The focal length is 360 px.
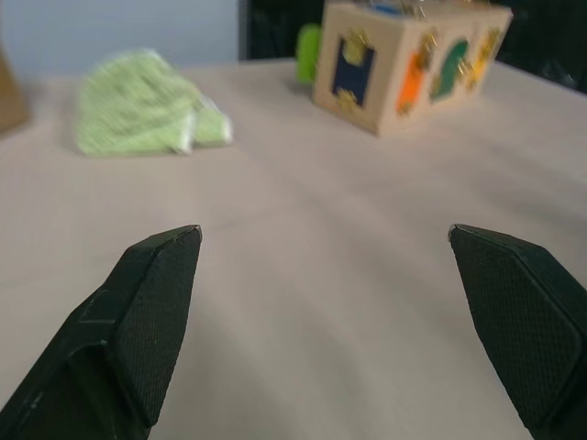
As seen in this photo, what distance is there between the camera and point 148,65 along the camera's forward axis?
37.6 centimetres

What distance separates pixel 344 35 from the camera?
41.5cm

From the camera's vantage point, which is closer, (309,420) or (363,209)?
(309,420)

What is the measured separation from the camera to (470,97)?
0.553m

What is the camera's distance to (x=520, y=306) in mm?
70

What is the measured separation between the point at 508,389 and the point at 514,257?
0.028 m

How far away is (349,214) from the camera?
32.2 cm

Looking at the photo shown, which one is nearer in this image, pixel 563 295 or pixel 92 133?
pixel 563 295

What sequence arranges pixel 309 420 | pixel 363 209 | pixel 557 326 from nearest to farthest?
pixel 557 326
pixel 309 420
pixel 363 209

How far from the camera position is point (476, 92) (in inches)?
22.08

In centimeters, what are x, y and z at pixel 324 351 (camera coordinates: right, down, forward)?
(1.7, 7.4, 20.5)

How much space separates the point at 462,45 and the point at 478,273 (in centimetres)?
46.9

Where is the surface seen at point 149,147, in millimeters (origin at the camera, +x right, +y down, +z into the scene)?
(-143, -73, 355)

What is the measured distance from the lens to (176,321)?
0.269ft

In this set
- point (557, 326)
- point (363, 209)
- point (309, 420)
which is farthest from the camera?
point (363, 209)

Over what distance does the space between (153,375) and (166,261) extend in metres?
0.023

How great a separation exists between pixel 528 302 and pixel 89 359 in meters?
0.078

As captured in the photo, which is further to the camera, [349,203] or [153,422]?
[349,203]

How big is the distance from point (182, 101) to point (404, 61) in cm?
23.8

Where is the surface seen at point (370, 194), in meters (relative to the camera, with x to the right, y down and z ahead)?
(0.074, -0.026, 0.355)

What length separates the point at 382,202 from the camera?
0.346 metres

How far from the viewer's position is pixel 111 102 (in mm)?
371

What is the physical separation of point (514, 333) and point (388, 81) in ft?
1.233
